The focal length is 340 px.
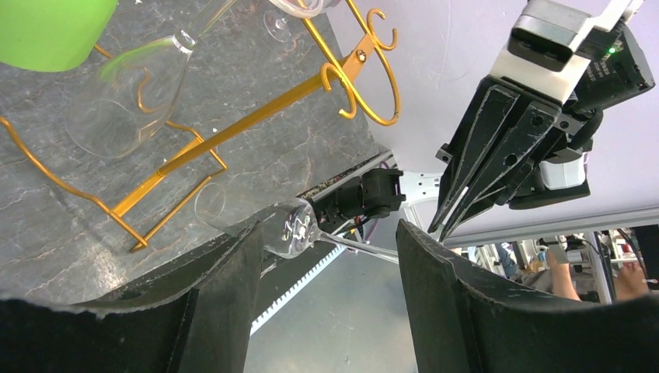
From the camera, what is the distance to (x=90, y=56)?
0.407 metres

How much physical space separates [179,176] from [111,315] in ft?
1.490

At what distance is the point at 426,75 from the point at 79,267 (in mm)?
781

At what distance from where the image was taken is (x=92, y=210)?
1.230ft

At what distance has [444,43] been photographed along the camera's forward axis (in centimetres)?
78.7

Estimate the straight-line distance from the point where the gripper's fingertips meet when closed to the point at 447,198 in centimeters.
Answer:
15.0

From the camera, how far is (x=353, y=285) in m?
0.692

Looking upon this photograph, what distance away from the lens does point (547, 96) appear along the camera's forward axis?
0.251m

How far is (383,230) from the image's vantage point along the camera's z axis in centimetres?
83.3

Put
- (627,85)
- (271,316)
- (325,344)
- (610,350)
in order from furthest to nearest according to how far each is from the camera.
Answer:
(325,344) > (271,316) > (627,85) > (610,350)

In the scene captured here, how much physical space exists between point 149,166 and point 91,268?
5.43 inches

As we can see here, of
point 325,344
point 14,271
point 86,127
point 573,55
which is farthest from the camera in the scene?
point 325,344

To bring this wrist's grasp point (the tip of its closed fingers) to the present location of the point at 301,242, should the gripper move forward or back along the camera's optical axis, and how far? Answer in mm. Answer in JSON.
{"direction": "forward", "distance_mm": 169}

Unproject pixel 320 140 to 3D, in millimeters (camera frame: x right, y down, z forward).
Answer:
(-31, -102, 720)

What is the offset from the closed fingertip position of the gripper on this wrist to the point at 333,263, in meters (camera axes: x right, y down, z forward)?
(-0.001, 0.128, 0.509)

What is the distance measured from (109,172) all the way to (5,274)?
0.449 ft

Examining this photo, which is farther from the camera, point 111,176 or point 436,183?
point 436,183

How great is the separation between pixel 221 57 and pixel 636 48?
1.762 feet

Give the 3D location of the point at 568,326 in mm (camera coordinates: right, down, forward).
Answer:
(31, 19, 45)

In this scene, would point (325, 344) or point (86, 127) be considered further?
point (325, 344)

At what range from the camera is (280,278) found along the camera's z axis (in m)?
0.550

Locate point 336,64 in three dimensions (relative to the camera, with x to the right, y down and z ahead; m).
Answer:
(0.001, -0.073, 0.199)

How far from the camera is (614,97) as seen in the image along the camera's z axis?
285mm

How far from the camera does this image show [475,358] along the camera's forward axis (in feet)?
0.226

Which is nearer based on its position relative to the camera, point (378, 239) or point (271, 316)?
point (271, 316)

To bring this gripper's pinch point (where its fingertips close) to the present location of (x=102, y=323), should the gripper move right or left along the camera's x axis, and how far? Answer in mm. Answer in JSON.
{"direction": "left", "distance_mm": 30}
